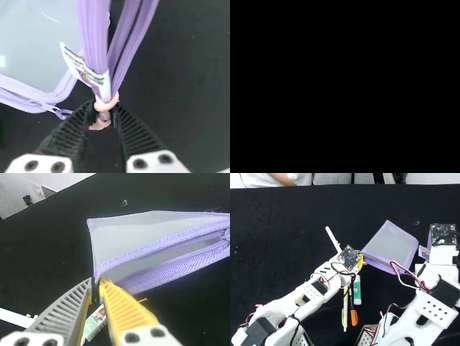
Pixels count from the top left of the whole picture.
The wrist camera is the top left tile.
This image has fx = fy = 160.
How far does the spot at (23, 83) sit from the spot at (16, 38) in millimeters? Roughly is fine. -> 71 millimeters
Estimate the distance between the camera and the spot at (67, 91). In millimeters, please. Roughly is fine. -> 262 millimeters
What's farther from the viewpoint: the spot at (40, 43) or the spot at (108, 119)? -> the spot at (40, 43)
